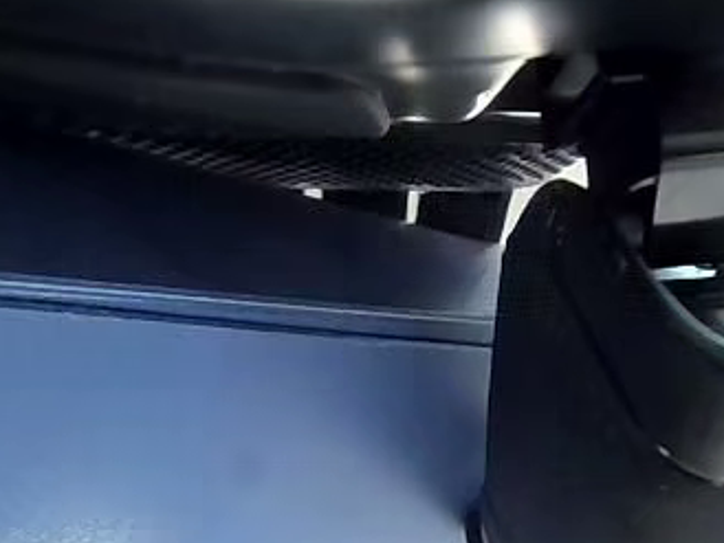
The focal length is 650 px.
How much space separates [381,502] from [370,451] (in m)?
0.012

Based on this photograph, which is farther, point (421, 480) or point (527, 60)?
point (421, 480)

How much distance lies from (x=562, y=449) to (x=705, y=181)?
0.080ft

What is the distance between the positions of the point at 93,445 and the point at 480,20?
0.152ft

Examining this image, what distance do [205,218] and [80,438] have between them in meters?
0.028

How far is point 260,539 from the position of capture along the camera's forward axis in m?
0.076

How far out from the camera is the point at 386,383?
3.06 inches

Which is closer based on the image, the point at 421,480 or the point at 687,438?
the point at 687,438

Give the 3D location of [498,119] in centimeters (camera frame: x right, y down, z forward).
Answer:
(1.6, -1.7, 8.0)

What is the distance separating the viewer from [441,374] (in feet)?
0.273

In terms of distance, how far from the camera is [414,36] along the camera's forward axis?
0.168 feet

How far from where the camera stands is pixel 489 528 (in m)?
0.078

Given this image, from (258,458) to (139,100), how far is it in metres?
0.037

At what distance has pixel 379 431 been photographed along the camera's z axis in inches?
3.26

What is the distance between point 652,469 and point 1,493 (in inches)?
2.02

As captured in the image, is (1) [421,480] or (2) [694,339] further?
(1) [421,480]

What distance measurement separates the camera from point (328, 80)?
0.174 ft

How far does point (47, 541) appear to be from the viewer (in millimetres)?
57

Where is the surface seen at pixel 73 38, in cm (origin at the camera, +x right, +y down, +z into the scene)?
(-2.3, -1.8, 5.8)

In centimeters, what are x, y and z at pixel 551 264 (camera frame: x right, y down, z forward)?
(1.7, 0.0, 5.9)

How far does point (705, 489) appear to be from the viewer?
0.142 feet
